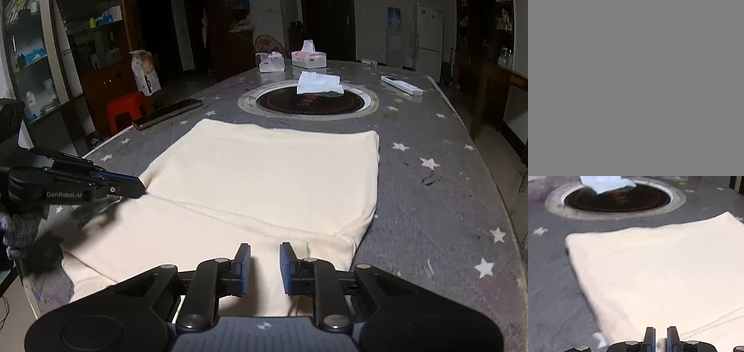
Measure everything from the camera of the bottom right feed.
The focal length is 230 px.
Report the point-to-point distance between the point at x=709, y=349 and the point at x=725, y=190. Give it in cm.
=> 59.5
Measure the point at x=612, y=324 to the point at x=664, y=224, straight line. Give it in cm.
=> 22.9
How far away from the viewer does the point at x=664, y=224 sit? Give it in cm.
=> 37.3
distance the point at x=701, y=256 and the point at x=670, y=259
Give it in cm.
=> 4.2
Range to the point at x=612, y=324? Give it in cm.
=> 18.7
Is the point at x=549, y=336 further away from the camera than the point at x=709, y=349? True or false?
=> true
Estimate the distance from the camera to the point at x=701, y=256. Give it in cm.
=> 28.1
